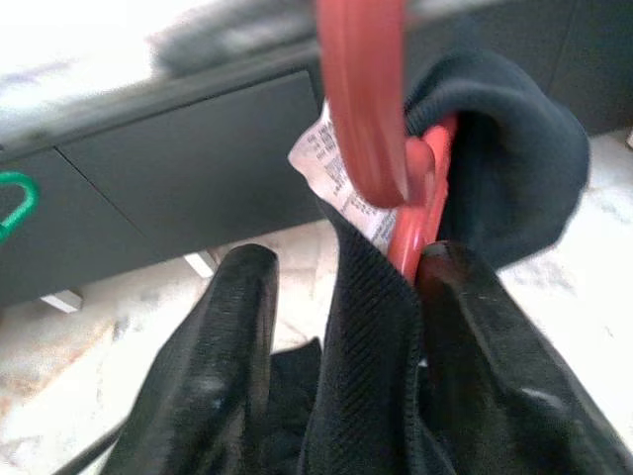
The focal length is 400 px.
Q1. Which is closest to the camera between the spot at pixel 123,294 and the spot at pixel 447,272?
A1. The spot at pixel 447,272.

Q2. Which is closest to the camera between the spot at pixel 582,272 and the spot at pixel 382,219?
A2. The spot at pixel 382,219.

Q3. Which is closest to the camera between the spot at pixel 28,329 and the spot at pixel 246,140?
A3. The spot at pixel 246,140.

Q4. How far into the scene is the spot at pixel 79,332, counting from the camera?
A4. About 96.9 centimetres.

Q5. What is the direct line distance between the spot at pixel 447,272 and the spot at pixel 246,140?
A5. About 51.9 centimetres.

